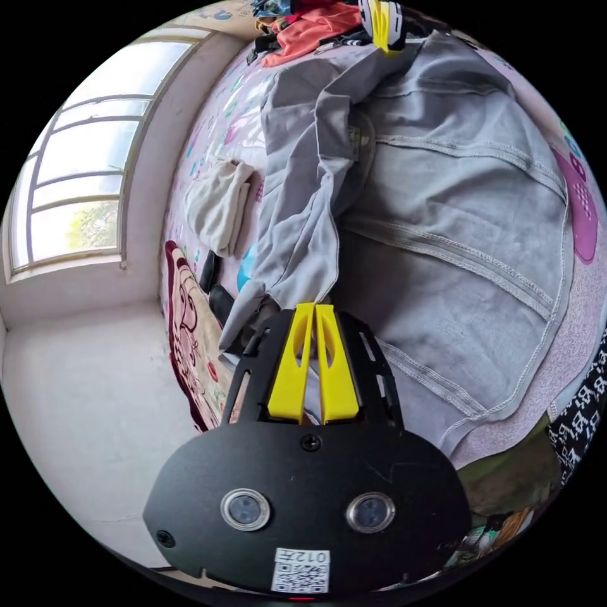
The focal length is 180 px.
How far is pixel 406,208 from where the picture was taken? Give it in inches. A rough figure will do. Looks like 6 in.
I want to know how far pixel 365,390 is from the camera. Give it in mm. Looks like 68 mm.
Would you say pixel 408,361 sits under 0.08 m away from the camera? no
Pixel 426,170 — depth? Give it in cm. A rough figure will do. It's about 13 cm away.
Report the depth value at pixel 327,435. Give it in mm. It's roughly 49 mm from the lens.
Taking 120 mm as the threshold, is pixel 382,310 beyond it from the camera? yes
